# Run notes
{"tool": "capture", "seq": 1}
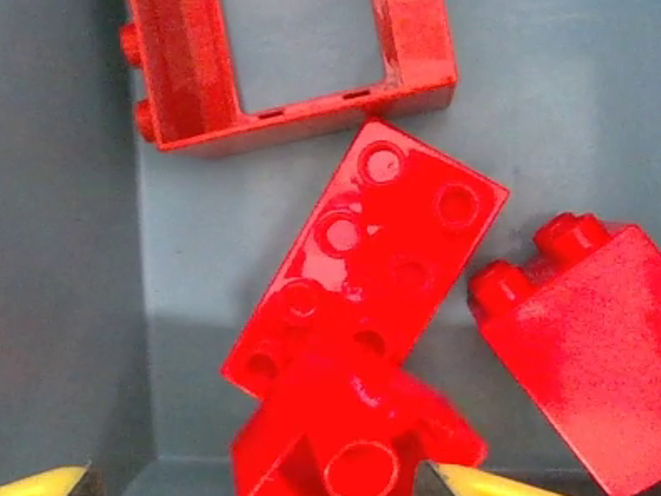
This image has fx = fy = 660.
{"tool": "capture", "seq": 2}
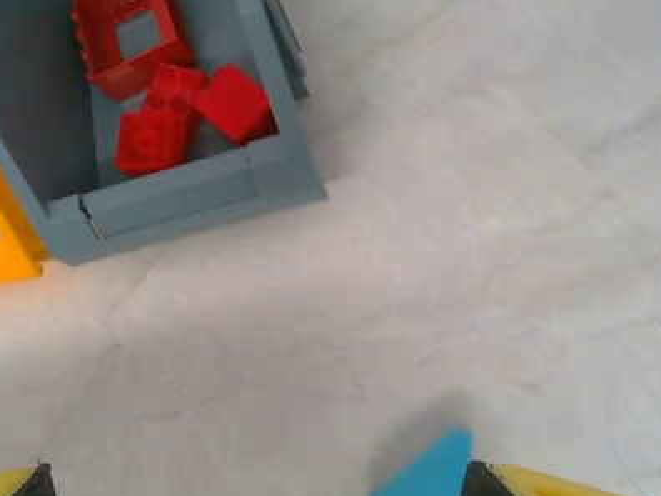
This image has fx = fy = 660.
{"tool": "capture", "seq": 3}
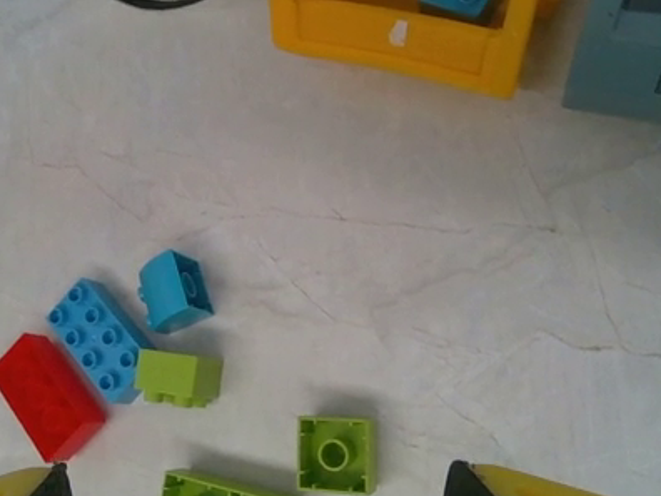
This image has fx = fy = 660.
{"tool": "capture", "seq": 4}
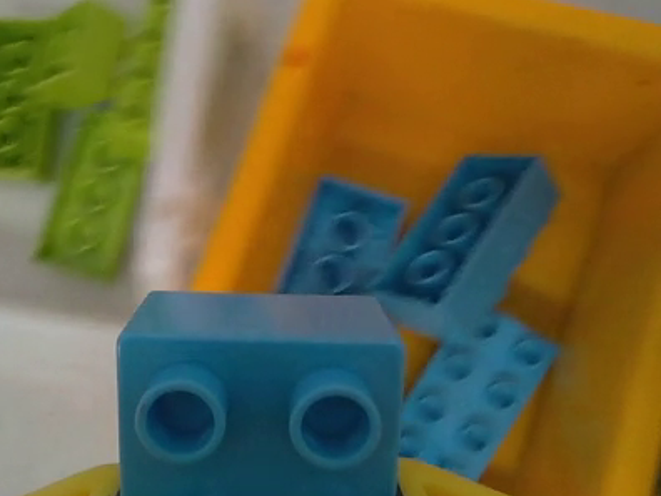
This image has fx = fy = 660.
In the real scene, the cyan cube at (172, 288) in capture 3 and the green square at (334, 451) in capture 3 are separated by 11 cm, point to point.
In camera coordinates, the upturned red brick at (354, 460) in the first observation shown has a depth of 11 cm.
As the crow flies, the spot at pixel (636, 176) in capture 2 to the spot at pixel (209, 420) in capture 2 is 25 cm.
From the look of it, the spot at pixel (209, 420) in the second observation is 35 cm from the camera.
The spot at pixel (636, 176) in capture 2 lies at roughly 35 cm from the camera.
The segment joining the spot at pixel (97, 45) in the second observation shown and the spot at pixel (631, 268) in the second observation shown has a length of 33 cm.
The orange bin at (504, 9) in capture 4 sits 18 cm from the camera.
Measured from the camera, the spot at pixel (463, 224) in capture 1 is 13 cm away.
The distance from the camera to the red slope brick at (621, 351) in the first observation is 12 cm.
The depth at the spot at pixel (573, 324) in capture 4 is 23 cm.
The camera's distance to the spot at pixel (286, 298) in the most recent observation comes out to 9 cm.
